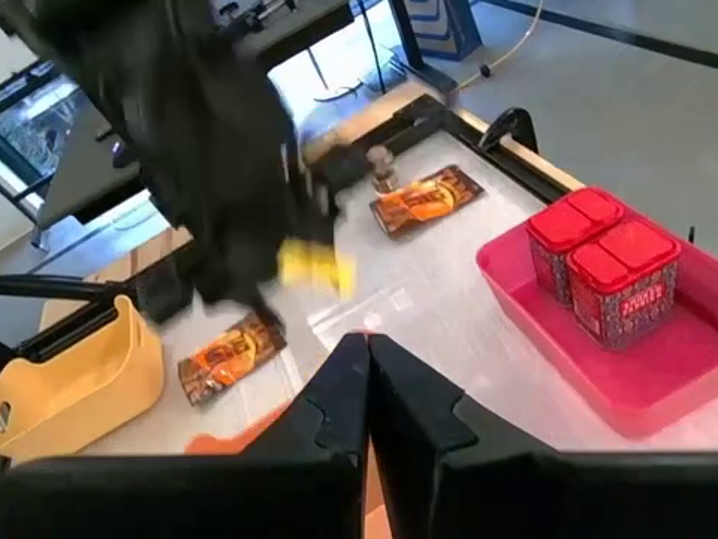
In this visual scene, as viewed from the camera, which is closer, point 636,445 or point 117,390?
point 636,445

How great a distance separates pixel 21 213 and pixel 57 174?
8.629ft

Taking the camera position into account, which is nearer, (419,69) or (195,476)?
(195,476)

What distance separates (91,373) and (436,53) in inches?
102.59

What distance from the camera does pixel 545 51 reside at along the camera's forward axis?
2.433m

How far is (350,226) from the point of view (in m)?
0.649

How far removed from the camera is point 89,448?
21.75 inches

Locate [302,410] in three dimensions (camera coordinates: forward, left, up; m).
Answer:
(0.069, 0.008, -0.020)

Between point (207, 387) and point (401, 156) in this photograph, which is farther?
point (401, 156)

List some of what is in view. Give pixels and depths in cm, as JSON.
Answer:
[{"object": "pink bin", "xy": [652, 366], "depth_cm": 38.8}]

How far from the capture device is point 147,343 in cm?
57.0

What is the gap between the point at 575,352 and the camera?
1.374 ft

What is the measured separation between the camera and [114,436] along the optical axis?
553 mm

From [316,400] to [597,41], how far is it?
2719 millimetres

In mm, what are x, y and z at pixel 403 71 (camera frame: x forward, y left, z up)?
(2809, -247, 1135)

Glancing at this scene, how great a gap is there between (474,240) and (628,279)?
0.680ft

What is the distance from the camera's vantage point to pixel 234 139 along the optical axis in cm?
21.2

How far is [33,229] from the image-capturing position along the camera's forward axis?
10.721 ft
